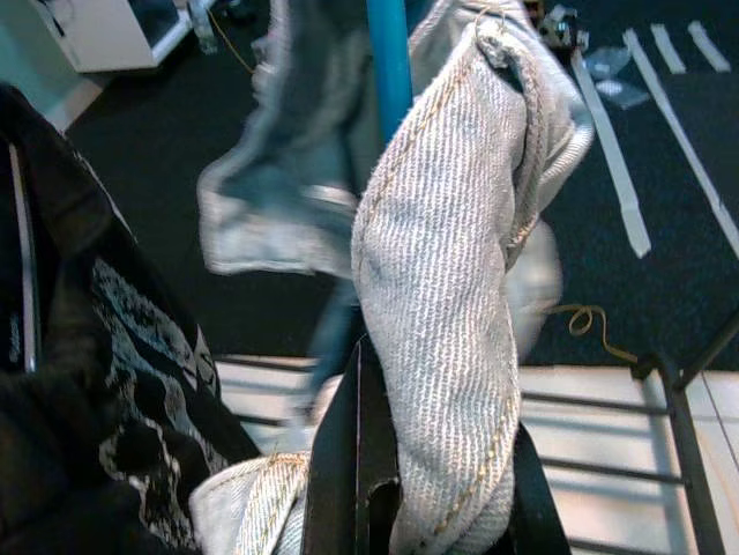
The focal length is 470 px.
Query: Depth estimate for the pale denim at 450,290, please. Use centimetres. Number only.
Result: 6.2
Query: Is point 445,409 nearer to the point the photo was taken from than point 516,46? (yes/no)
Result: Yes
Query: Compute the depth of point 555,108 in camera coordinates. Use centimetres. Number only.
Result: 9.5
